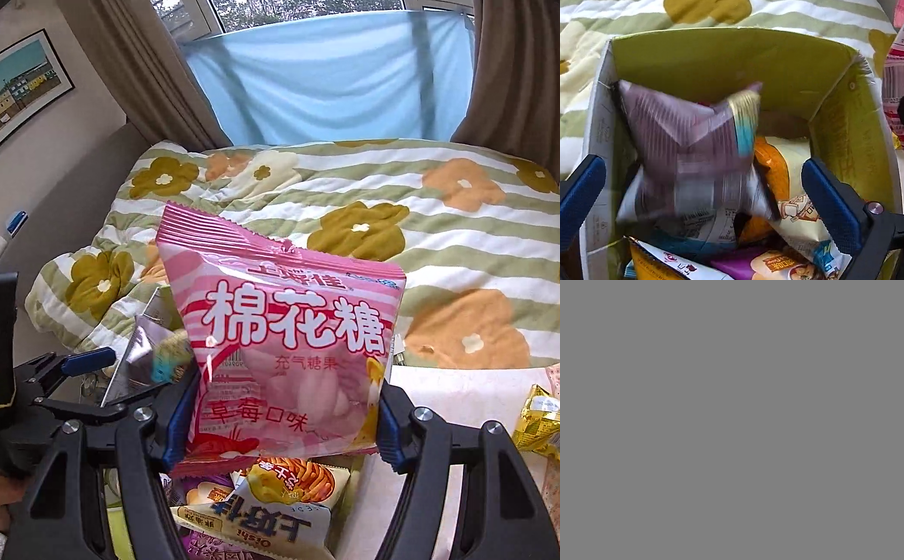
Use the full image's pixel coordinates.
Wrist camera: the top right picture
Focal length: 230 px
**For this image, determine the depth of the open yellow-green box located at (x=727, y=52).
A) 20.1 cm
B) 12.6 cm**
A)

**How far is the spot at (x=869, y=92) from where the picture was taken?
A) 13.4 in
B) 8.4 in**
B)

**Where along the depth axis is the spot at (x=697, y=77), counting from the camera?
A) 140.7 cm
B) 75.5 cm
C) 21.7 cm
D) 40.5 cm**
C)

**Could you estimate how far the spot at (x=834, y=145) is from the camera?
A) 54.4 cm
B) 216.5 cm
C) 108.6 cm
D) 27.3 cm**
D)

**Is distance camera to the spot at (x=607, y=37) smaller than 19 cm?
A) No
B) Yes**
A)

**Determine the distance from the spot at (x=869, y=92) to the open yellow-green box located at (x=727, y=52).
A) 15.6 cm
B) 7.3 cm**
A)

